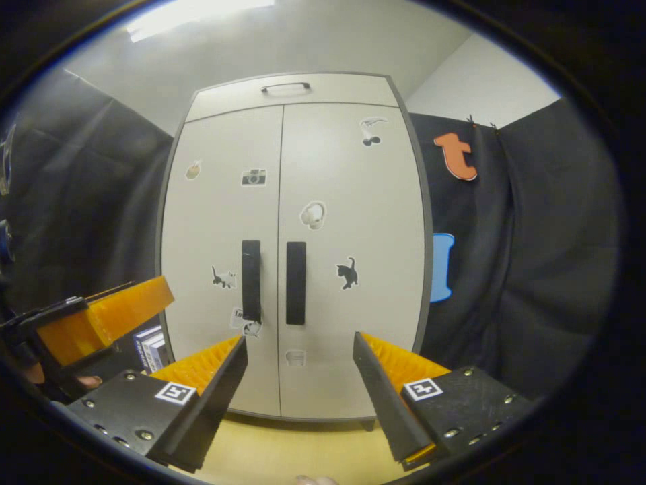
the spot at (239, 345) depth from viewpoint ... 4.9 inches
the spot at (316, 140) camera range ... 14.5 inches
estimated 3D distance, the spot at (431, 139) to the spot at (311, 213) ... 32.6 inches
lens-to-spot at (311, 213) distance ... 14.1 inches
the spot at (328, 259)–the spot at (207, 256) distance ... 8.6 inches
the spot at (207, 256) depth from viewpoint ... 13.8 inches
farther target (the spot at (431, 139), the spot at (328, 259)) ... The spot at (431, 139)
